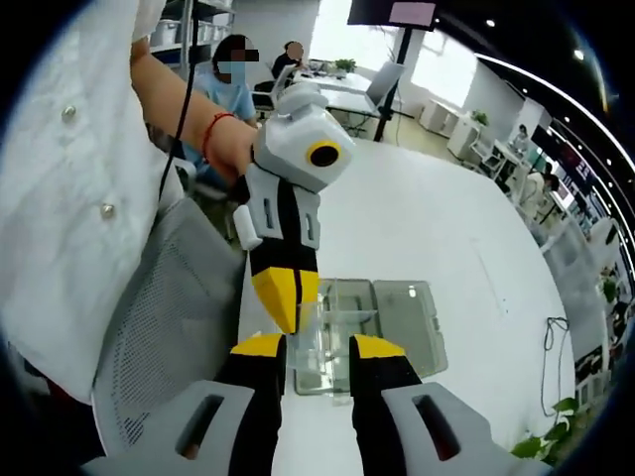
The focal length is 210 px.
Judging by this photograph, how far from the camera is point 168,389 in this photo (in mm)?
140

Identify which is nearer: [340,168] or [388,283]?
[340,168]

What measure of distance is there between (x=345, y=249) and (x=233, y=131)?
0.281 meters

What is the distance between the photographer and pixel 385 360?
0.252 feet

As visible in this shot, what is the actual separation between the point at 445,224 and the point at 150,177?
61.8cm

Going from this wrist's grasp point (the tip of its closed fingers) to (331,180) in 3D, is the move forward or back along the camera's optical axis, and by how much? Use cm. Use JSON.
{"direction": "forward", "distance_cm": 5.9}

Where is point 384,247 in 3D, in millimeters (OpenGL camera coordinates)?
(133, -9, -410)

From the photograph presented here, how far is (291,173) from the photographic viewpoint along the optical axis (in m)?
0.167

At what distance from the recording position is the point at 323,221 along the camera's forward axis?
0.428 metres

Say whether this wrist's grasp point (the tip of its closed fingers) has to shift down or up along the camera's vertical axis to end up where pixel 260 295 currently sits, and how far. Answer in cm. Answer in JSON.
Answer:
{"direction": "up", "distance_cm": 2.5}

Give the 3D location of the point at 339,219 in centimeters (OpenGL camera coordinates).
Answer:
(4.5, 4.9, -43.9)

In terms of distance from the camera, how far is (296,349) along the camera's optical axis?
5.39 inches

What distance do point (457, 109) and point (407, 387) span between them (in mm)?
5842

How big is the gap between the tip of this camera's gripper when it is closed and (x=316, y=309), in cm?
2.1

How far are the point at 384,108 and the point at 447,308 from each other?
875 mm

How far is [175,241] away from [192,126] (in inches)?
5.64

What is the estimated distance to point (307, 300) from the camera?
151 mm

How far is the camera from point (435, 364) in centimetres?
24.8

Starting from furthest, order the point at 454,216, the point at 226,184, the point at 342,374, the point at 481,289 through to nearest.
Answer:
the point at 226,184, the point at 454,216, the point at 481,289, the point at 342,374

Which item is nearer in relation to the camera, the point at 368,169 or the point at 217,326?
the point at 217,326

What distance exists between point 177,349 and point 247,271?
0.570ft

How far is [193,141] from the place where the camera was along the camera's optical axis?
208mm

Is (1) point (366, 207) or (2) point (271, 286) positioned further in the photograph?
(1) point (366, 207)

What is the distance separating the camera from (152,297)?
17.5 cm

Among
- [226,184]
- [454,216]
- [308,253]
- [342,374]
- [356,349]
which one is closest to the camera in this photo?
[356,349]

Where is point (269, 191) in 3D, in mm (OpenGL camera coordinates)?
(-38, 40, -158)

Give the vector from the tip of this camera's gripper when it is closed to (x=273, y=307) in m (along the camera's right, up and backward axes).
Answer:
(-0.035, 0.017, -0.013)
